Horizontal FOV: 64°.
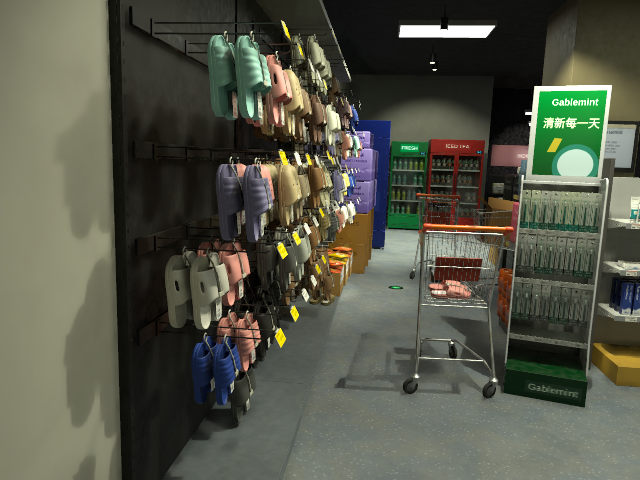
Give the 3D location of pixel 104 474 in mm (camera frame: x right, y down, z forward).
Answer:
(-665, 724, 1568)

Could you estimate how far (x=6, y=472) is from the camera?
114.1cm

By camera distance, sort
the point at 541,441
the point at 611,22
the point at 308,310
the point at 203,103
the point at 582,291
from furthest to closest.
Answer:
1. the point at 611,22
2. the point at 308,310
3. the point at 582,291
4. the point at 541,441
5. the point at 203,103

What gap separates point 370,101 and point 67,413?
1024.5 centimetres

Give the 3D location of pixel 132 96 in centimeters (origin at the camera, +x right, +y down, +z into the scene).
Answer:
(-57.9, -44.3, 156.9)

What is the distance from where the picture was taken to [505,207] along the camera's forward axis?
5316 mm

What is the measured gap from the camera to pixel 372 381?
315.1cm

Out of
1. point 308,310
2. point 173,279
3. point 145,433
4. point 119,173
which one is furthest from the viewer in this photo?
point 308,310

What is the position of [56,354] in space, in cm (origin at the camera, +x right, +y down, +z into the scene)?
(-67.5, 29.3, 130.0)

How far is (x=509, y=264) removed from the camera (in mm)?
5936

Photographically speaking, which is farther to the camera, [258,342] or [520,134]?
[520,134]

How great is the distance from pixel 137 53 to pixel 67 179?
0.52 meters

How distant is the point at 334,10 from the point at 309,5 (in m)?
3.62

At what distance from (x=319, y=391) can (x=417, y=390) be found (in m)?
0.59

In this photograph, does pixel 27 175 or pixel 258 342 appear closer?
pixel 27 175

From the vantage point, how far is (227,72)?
60.28 inches

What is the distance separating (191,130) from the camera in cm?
206.3

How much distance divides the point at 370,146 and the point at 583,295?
3.90 metres

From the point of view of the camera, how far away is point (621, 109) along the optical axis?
5.38 meters

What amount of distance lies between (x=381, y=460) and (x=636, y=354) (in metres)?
2.15

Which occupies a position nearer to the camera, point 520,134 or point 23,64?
point 23,64

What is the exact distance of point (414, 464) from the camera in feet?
7.52

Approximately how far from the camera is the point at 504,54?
844.0cm
